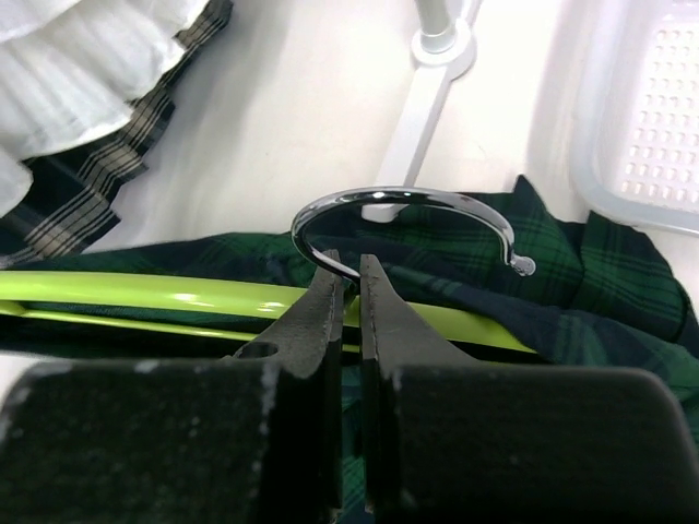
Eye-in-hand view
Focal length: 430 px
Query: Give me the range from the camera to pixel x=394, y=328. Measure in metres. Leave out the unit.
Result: 0.086
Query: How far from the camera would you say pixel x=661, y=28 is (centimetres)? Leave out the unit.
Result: 35.8
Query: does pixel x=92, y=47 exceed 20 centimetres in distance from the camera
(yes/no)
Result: Yes
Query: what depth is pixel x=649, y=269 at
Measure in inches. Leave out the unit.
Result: 11.5
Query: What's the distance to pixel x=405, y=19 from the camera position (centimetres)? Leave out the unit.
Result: 45.9
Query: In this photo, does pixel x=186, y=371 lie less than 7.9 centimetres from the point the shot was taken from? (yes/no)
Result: Yes
